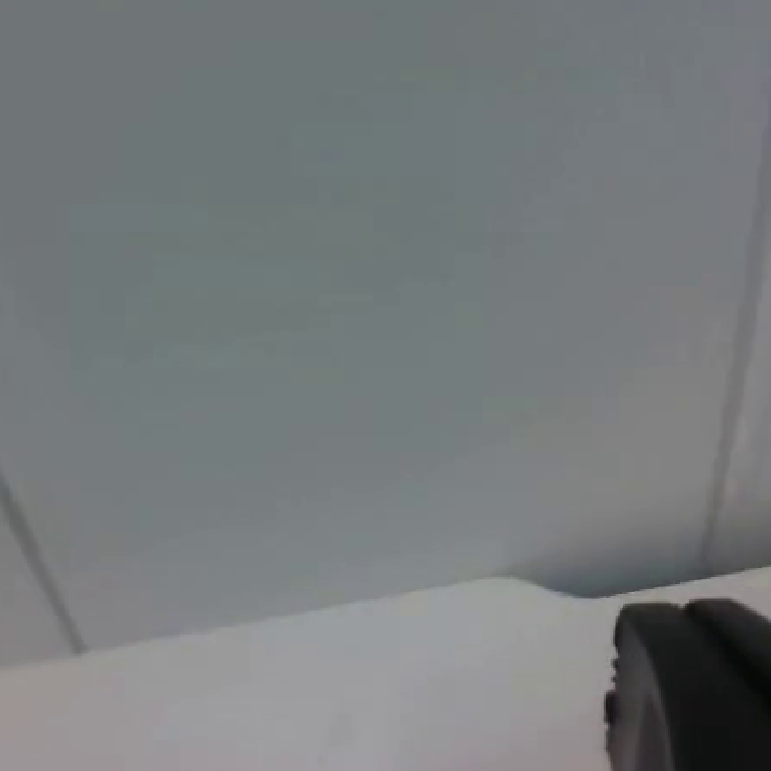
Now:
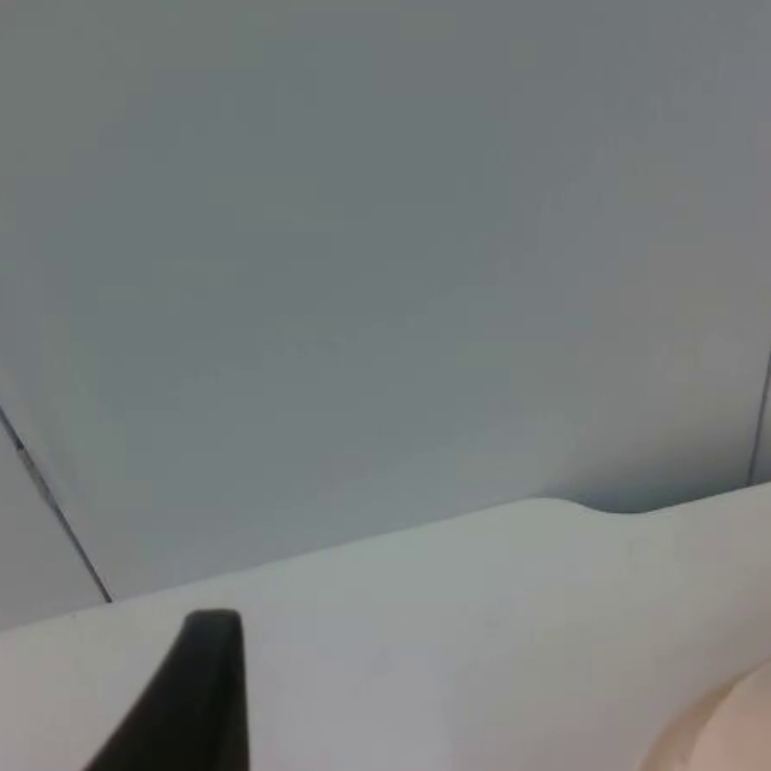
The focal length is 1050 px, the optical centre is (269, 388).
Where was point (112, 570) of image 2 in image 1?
[86, 622]
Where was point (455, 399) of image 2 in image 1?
[427, 477]
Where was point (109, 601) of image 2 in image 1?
[80, 651]
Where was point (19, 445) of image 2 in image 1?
[8, 495]
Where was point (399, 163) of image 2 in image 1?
[387, 257]
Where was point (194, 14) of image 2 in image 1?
[210, 113]
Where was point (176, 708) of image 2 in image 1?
on the gripper
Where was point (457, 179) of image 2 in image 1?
[440, 275]
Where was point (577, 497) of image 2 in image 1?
[537, 578]
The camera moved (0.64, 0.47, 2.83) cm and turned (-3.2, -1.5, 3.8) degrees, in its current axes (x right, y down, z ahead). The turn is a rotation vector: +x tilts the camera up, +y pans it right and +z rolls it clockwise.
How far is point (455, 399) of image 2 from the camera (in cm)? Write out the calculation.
In image 1: (427, 477)
Lens distortion: small
Corrected for the turn = (427, 477) rotated by (3.2, 1.5, -3.8) degrees = (458, 407)
Disparity in y = 407 − 399 = 8 px, too small to triangulate
Depth by eye ≈ 55.7 cm
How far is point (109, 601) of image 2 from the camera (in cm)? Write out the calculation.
In image 1: (80, 651)
Lens distortion: small
Corrected for the turn = (80, 651) rotated by (3.2, 1.5, -3.8) degrees = (126, 599)
Disparity in x = 126 − 109 = 17 px
Pixels from centre = 126 − 269 = -143 px
Depth = (focal length × move right − pixels from centre × move ahead) / disparity = (1050 × 0.64 − (-143) × 2.83) / 17 = (672 − (-404.69)) / 17 = 1076.69 / 17 = 63.3 cm
